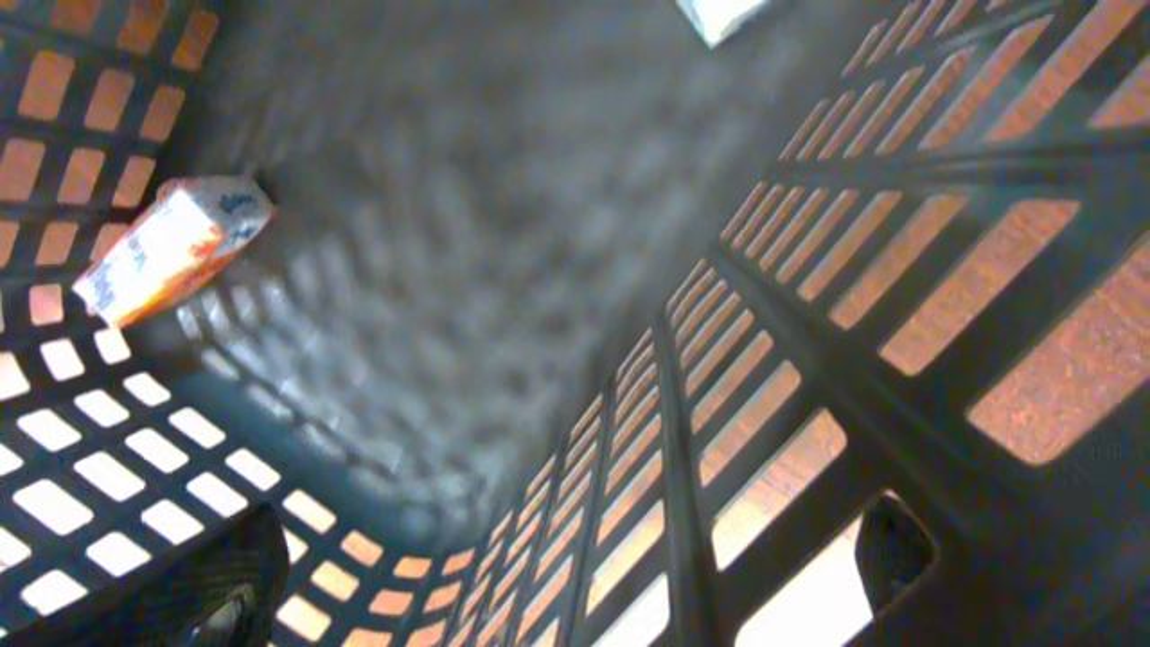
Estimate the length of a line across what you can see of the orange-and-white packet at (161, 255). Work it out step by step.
Physical size ~ 8.9 cm
Edge pixels: (97, 316), (245, 178)
Apparent size = sqrt((245 - 97)**2 + (316 - 178)**2) = 202 px
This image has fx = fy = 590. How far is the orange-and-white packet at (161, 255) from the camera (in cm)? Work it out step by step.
Distance = focal length * physical size / apparent size = 590 * 8.9 / 202 = 26.0 cm
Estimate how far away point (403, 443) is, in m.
0.300
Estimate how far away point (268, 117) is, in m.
0.274
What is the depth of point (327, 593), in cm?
25.8
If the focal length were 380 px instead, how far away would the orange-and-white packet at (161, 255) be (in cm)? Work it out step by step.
Distance = focal length * physical size / apparent size = 380 * 8.9 / 202 = 16.7 cm
